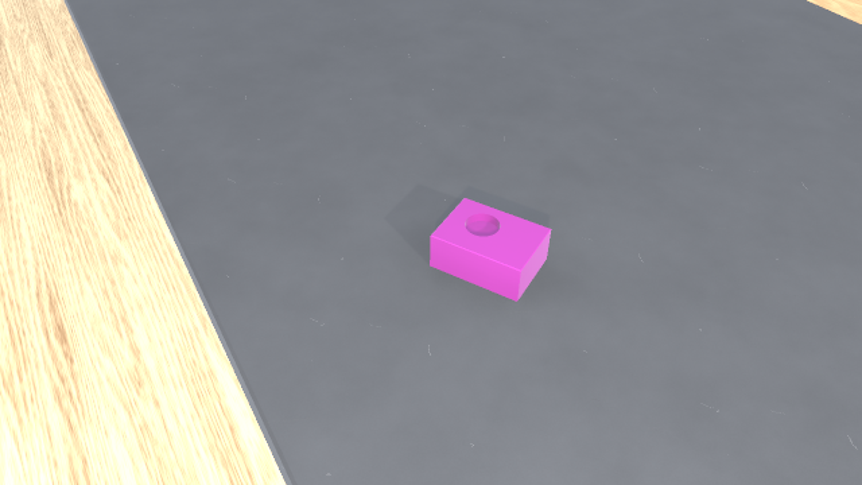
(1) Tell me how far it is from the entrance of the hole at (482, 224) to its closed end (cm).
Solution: 0.6 cm
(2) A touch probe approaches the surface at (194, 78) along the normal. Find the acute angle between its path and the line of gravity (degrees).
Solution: 0°
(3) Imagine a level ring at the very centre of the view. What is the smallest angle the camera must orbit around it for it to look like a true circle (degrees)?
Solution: 48°
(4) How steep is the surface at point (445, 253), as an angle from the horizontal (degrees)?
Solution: 90°
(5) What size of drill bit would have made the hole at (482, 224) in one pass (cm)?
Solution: 2.2 cm
